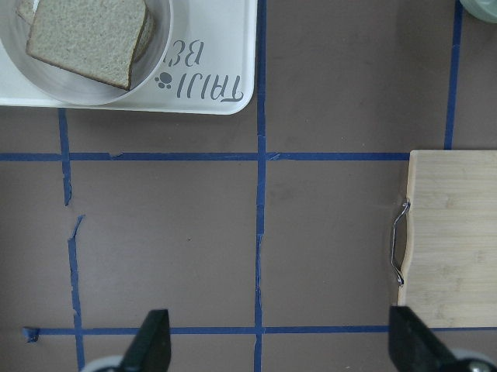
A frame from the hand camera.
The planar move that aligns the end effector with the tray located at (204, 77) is 68 mm to the left and 158 mm up.
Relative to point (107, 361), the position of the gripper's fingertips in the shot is higher.
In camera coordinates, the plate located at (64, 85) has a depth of 433 mm.
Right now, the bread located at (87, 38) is 360 mm from the gripper tips.
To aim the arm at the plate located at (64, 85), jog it 235 mm to the left and 147 mm up.
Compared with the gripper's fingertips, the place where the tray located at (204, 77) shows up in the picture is higher.
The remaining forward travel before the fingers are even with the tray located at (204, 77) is 294 mm.
